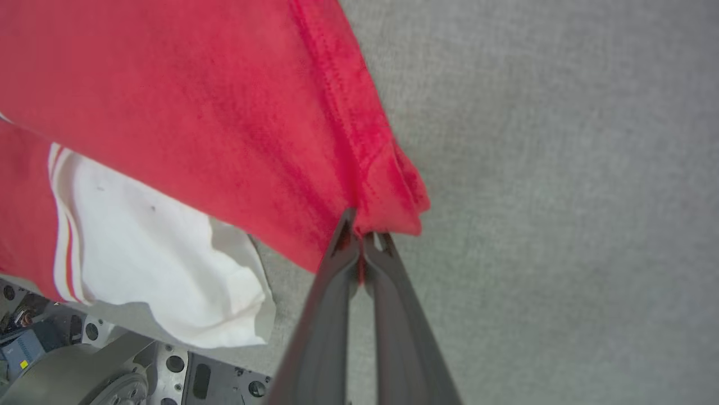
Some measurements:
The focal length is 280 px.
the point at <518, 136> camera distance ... 12cm
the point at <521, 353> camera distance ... 13cm
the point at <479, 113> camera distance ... 12cm
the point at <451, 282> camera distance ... 13cm
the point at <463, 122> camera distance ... 12cm
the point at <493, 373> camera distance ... 13cm
